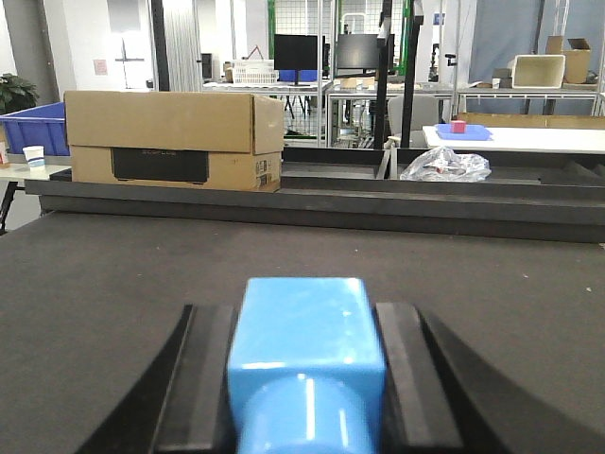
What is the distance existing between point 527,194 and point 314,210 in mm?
521

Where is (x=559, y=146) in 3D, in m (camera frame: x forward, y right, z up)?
(1.949, 1.069, 0.276)

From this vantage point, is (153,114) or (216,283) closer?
(216,283)

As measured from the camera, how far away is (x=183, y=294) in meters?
0.771

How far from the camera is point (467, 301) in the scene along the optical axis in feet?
2.420

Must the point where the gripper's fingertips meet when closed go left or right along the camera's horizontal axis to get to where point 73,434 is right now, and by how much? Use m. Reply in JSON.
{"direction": "left", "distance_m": 0.244}

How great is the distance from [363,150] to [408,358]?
1677mm

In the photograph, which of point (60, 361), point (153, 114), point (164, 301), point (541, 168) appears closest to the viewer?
point (60, 361)

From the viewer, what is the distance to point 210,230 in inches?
40.66

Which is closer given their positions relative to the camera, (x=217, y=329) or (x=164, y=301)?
(x=217, y=329)

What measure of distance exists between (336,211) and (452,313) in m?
0.388

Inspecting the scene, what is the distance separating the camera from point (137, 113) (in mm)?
1072

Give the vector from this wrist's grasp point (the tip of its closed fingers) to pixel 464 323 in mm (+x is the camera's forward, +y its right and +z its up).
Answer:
(562, 237, -132)

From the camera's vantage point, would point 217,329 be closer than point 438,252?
Yes

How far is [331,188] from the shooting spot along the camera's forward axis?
1227 millimetres

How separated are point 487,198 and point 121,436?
1170 millimetres

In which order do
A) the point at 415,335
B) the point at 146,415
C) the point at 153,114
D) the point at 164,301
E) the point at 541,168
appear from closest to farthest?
1. the point at 146,415
2. the point at 415,335
3. the point at 164,301
4. the point at 153,114
5. the point at 541,168

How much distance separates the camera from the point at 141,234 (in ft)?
3.359

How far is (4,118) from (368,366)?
204.6cm

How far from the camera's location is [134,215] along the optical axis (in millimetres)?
1131

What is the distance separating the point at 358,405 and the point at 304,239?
0.892m

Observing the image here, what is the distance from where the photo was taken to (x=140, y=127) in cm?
108.1

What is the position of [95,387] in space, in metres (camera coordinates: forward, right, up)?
(0.567, -0.250, -0.212)

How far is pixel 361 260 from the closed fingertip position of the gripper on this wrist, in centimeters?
77.2

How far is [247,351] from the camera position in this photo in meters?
0.090

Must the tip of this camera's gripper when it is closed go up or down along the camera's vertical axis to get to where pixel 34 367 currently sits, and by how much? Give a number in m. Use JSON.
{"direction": "down", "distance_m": 0.170}

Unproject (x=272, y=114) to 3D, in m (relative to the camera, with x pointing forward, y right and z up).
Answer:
(1.160, -0.074, 0.243)
